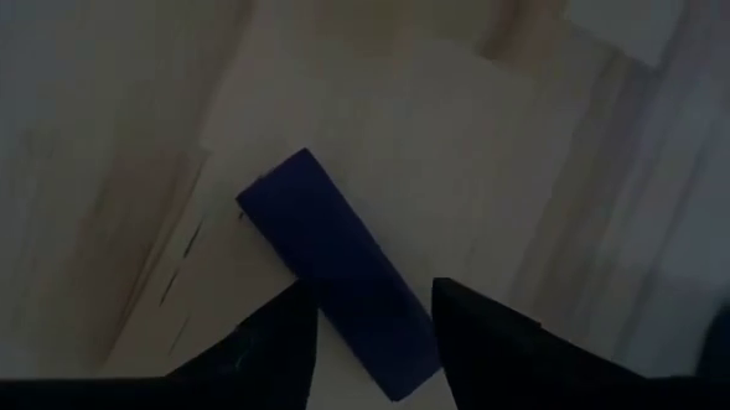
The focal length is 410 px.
Query: Relative to my fingertips, how far to the side is the purple block at (x=340, y=285)?
Result: 10 mm left
